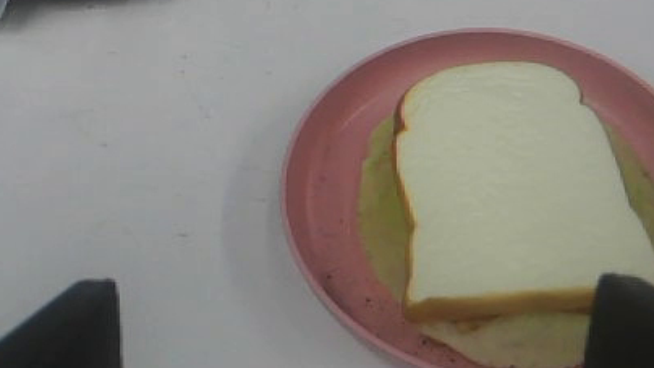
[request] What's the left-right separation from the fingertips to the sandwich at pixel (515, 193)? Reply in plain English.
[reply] The off-center distance of the sandwich at pixel (515, 193) from the gripper centerline is 7.9 centimeters right.
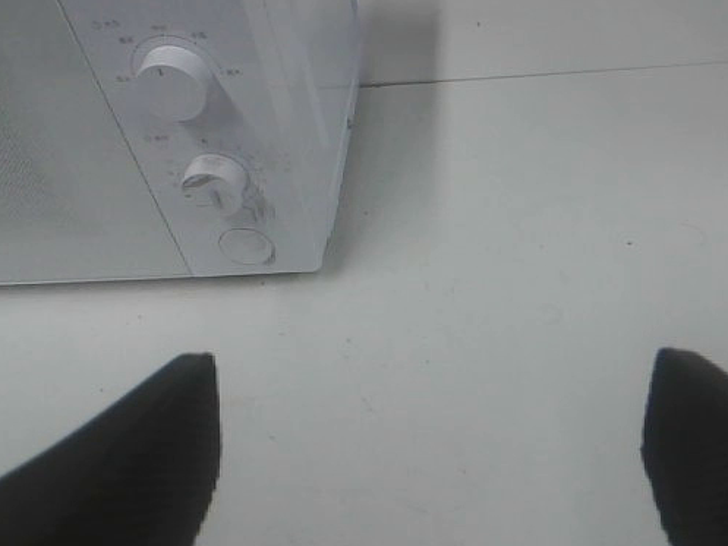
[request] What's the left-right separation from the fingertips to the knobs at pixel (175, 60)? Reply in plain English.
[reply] The off-center distance of the knobs at pixel (175, 60) from the gripper centerline is 12.5 centimeters left.
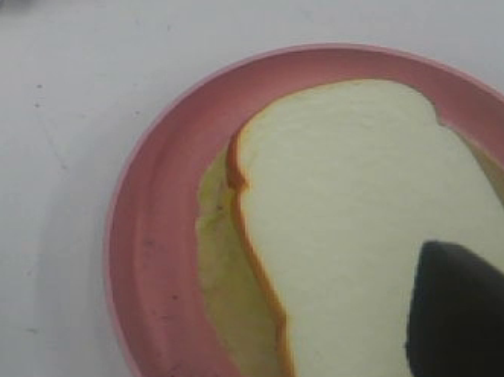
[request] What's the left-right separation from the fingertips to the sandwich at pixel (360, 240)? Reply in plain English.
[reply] The off-center distance of the sandwich at pixel (360, 240) from the gripper centerline is 6.8 centimeters right.
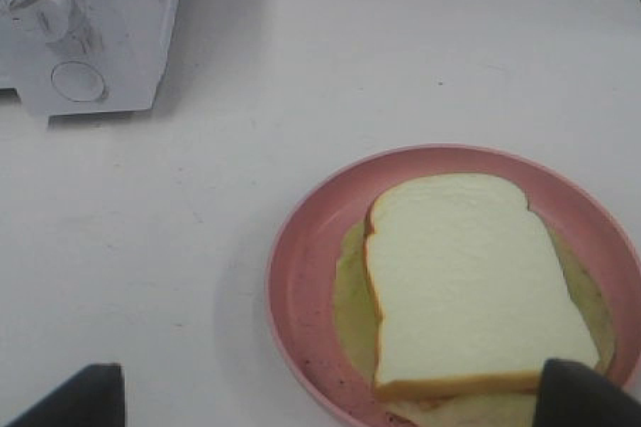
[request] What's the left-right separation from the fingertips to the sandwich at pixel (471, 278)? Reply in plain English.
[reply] The off-center distance of the sandwich at pixel (471, 278) from the gripper centerline is 8.0 centimeters right.
